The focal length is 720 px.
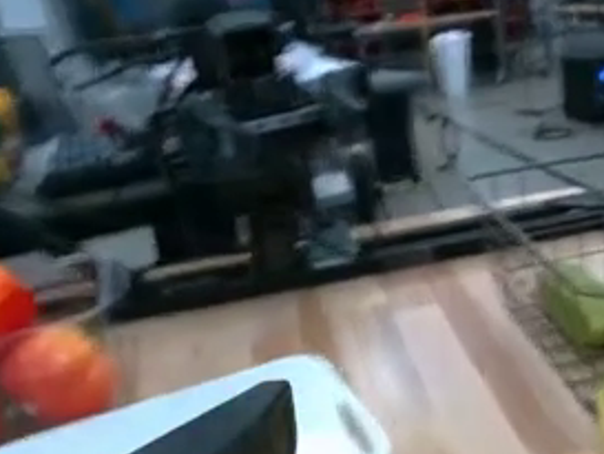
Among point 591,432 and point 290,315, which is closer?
point 591,432

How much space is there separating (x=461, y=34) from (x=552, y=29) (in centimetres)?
67.7

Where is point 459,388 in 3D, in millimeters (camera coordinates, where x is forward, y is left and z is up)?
(503, -114, -118)

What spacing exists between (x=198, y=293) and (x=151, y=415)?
0.380 metres

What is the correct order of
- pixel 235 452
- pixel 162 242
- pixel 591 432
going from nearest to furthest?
pixel 235 452
pixel 591 432
pixel 162 242

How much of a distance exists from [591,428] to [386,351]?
194 millimetres

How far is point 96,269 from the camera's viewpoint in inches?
28.99

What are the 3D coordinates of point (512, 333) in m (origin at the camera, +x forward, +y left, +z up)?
(0.566, -0.173, -0.087)

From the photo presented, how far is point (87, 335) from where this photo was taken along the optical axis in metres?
0.578

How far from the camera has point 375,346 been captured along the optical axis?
59.1 centimetres

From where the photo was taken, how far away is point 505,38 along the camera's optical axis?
4852mm

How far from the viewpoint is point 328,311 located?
0.681 m

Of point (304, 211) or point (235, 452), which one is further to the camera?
point (304, 211)

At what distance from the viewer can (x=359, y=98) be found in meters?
0.613

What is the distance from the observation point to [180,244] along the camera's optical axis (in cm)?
118.8

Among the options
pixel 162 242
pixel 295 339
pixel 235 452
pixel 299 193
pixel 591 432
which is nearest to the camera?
pixel 235 452

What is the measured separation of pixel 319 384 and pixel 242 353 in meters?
0.218

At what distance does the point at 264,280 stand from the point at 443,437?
14.70 inches

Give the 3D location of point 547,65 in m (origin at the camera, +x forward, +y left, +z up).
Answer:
(4.892, -1.723, 1.147)

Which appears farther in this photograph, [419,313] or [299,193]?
[299,193]

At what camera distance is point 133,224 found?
3.984 feet

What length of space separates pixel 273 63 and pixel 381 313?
0.768 feet

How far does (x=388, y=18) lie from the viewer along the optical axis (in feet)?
15.583
